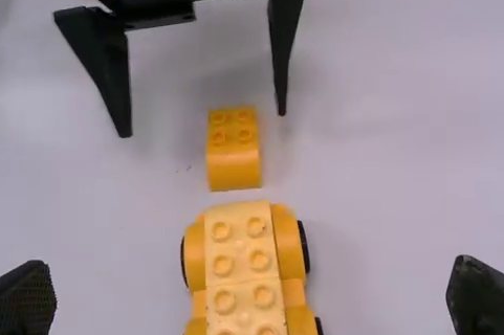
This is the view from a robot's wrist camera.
[INFO] the yellow block at 232,148 lateral offset: Left by 1.0 centimeters.
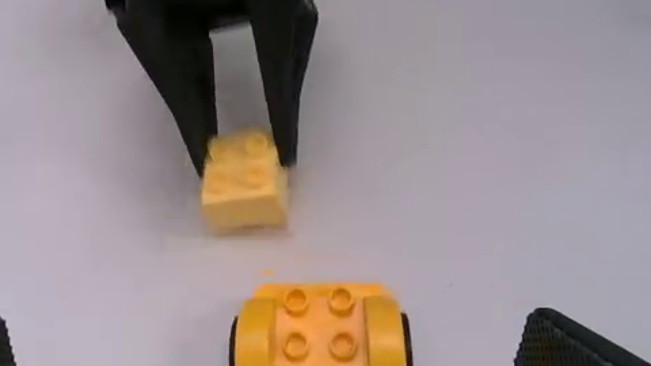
[INFO] the block at 244,186 lateral offset: Left by 0.8 centimeters.
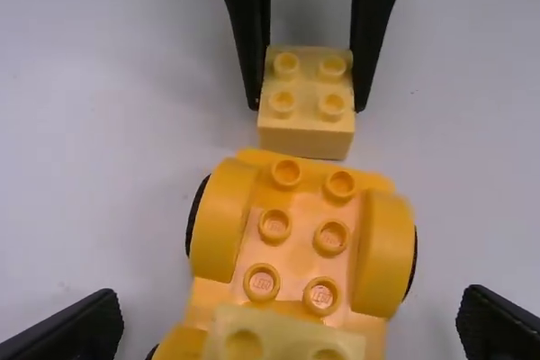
[INFO] the block at 306,113 lateral offset: Right by 0.5 centimeters.
